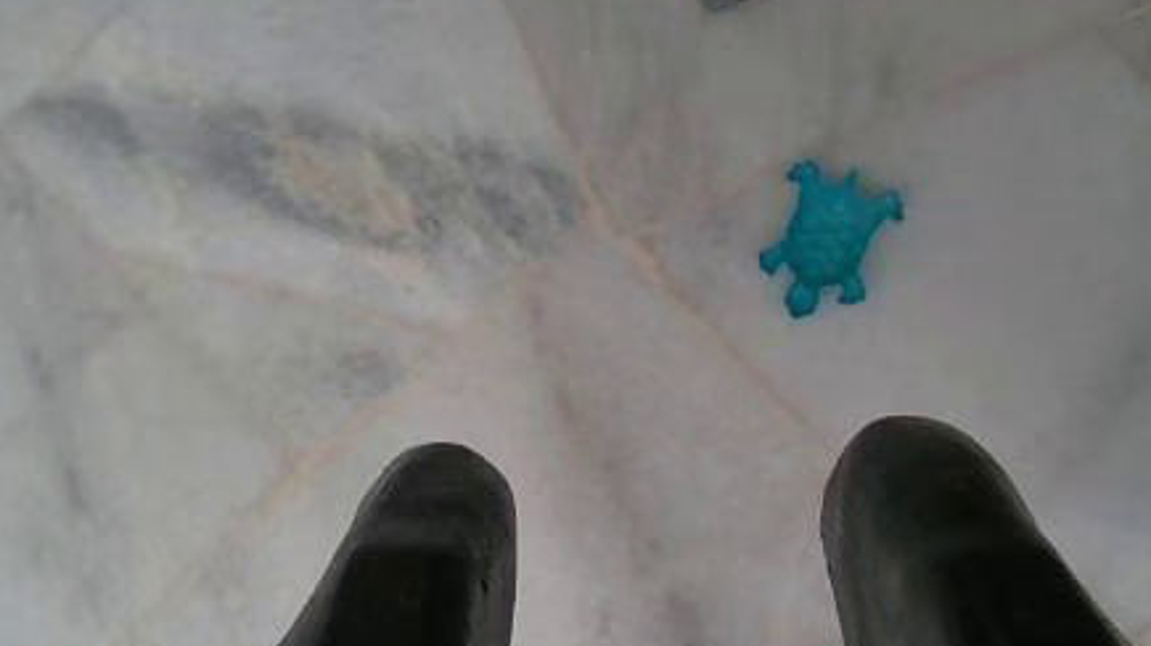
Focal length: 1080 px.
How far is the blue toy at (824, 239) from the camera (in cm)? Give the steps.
Actual size ≈ 9.5 cm
Edge pixels: (789, 312), (857, 171)
Apparent size = √((857 - 789)² + (312 - 171)²) = 157 px
Distance = focal length × actual size / apparent size = 1080 × 9.5 / 157 = 65.4 cm
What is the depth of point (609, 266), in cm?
67.0
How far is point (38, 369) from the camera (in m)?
0.72
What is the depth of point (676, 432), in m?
0.66
